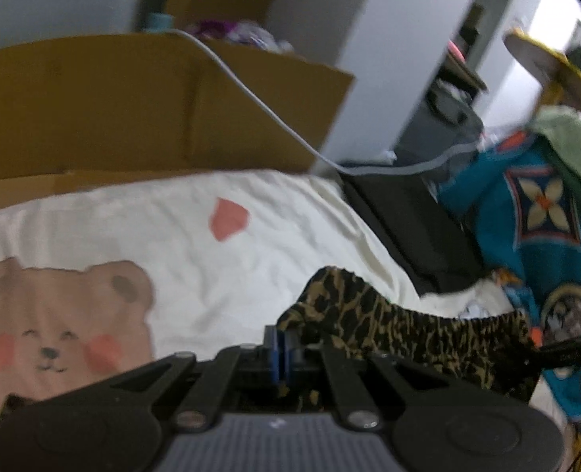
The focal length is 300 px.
How distant is the spot at pixel (168,322) from the spot at pixel (324,258)?
[A] 37.0 centimeters
[B] 20.7 centimeters
-> [B]
Need depth of the spot at pixel (254,125) from the camera.
[A] 40.9 centimeters
[B] 19.6 centimeters
-> [A]
Out of the spot at pixel (168,322) and the spot at pixel (173,120), which one is the farther away?
[A] the spot at pixel (173,120)
[B] the spot at pixel (168,322)
-> [A]
Which sits further from the lens, the spot at pixel (238,365) or the spot at pixel (324,258)?
[A] the spot at pixel (324,258)
[B] the spot at pixel (238,365)
-> [A]
I'd like to know how much farther the spot at pixel (432,258) is than the spot at pixel (214,89) from where the camera is.
[A] 1.2 centimeters
[B] 5.7 centimeters
[C] 12.1 centimeters
[D] 2.7 centimeters
-> [B]
Estimate the real-world distance between the spot at pixel (254,125) and the spot at pixel (432,258).
[A] 54.0 centimeters
[B] 33.1 centimeters
[C] 20.3 centimeters
-> [B]
